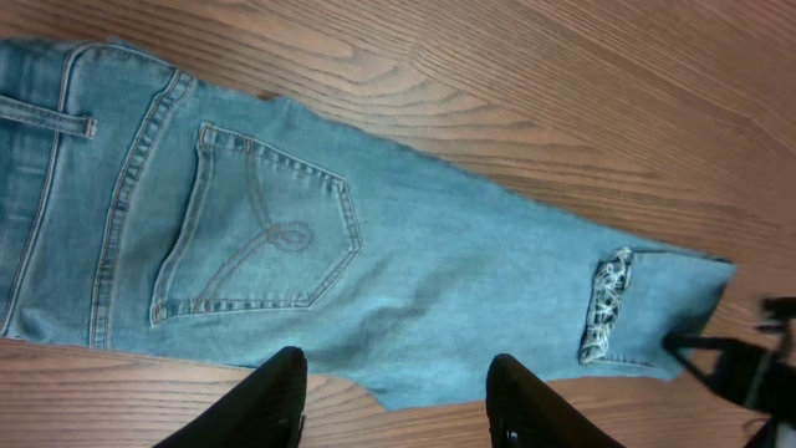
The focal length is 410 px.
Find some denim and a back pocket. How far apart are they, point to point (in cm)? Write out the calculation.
Denim: at (228, 230), depth ~ 29.3 cm
Back pocket: at (266, 248), depth ~ 30.9 cm
Difference across the image ~ 2.7 cm
Depth difference = 30.9 - 29.3 = 1.6 cm
Straight-line distance = sqrt(difference across the image**2 + depth difference**2) = sqrt(2.7**2 + 1.6**2) = 3.1 cm
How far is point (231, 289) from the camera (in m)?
0.304
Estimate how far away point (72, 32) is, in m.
0.256
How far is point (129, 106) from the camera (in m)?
0.229
